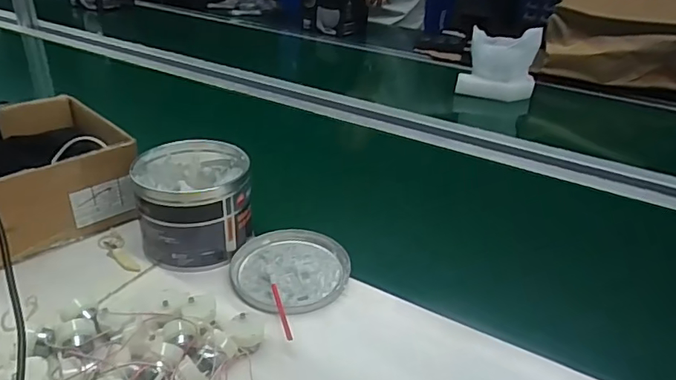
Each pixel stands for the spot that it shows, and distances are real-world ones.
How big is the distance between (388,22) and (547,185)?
0.826 metres

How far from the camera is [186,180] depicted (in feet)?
2.053

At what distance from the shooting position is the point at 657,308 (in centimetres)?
79.3

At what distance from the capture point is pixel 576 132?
117.3 cm

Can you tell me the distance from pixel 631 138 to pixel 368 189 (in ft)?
2.610

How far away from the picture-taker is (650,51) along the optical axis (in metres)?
0.971

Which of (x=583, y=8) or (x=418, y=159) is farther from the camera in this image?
(x=418, y=159)

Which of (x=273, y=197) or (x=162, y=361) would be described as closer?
(x=162, y=361)

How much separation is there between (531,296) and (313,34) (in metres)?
0.974

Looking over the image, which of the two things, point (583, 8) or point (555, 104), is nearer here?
point (583, 8)

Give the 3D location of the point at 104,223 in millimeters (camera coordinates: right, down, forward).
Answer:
(-280, 40, 604)

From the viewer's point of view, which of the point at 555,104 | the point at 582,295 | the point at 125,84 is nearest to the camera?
the point at 582,295

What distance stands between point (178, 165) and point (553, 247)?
0.808 meters

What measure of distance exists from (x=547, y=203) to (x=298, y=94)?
576 millimetres

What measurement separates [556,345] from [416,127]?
0.600 meters

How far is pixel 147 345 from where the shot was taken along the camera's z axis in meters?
0.426

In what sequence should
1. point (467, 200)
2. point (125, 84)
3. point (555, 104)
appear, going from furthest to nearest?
point (125, 84) → point (467, 200) → point (555, 104)

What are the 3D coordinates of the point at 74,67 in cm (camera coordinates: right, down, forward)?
(-91.5, -42.7, 174.9)

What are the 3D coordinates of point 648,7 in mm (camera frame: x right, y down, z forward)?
(614, -362, 997)

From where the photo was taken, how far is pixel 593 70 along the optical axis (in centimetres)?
106.2

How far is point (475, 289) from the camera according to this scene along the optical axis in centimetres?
136.0

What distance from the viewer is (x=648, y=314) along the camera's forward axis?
0.838 metres

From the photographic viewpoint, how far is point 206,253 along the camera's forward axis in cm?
55.1
